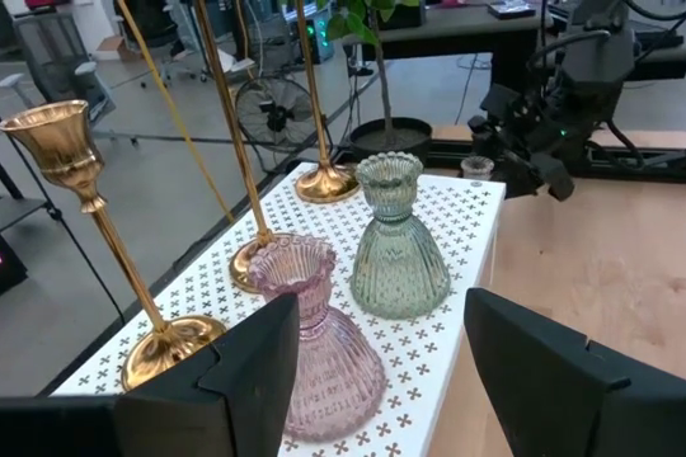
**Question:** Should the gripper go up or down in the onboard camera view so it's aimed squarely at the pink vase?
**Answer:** down

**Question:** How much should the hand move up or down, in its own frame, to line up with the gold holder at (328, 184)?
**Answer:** down by 35 mm

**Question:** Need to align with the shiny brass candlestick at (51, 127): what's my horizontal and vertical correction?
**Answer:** left by 122 mm, up by 40 mm

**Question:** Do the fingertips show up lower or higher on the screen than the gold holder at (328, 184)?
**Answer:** lower

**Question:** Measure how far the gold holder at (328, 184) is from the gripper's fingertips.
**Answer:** 289 mm

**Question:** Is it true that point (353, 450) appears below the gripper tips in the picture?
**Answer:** yes

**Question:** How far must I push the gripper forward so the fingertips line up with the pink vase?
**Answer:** 63 mm

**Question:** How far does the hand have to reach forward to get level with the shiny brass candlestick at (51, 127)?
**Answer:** 64 mm

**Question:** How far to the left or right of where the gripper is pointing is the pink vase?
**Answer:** left by 11 mm

